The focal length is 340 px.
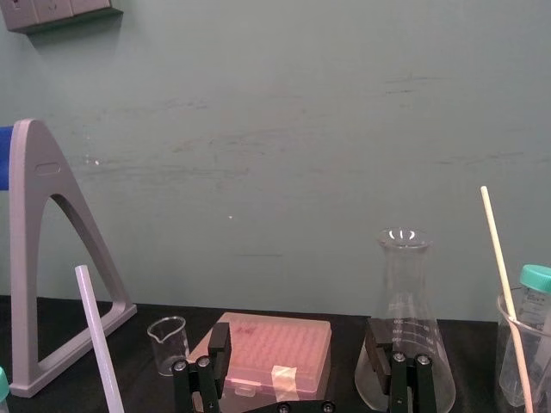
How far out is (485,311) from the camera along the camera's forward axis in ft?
2.125

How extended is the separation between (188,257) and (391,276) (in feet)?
1.995

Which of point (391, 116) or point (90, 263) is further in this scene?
point (90, 263)

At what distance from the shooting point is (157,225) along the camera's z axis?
0.793m

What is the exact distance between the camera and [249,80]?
648 mm

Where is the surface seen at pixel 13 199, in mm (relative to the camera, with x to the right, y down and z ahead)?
(-268, -13, 339)

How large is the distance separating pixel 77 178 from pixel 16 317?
21.88 inches

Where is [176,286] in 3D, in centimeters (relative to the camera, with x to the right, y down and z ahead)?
(-25.2, 18.2, 82.9)

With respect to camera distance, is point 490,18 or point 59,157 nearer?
point 59,157

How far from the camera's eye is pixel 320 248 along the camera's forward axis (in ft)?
2.307

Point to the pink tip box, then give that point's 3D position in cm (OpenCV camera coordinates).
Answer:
(281, 349), at (0.2, 12.3, 30.2)

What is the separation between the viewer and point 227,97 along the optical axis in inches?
26.30

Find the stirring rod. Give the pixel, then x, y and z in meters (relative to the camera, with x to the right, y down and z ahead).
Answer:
[98,343], at (-0.104, 0.076, 0.193)

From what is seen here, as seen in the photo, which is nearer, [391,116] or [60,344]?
[60,344]

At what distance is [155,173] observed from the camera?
75.7 centimetres

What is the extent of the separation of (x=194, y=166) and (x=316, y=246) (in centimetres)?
31.1

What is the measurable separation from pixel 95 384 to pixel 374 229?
0.512m

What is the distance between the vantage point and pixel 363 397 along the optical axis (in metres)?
0.295

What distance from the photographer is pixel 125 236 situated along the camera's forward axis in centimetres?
82.6
